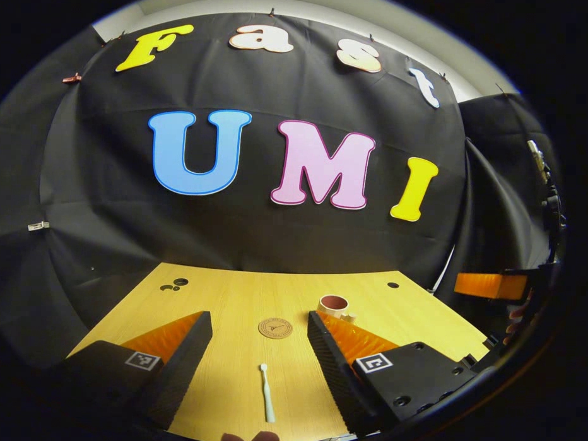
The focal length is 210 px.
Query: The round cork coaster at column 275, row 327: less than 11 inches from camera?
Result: No
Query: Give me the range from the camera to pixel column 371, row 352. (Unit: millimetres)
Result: Roughly 84 millimetres from the viewpoint.
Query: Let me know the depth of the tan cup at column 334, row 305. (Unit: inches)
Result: Roughly 19.6 inches from the viewpoint.
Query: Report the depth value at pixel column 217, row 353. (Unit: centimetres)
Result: The camera is 33.6 centimetres from pixel column 217, row 353.
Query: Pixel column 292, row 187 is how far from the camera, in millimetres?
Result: 659 millimetres.
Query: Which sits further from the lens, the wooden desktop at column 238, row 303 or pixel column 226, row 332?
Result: The wooden desktop at column 238, row 303 sits farther back.
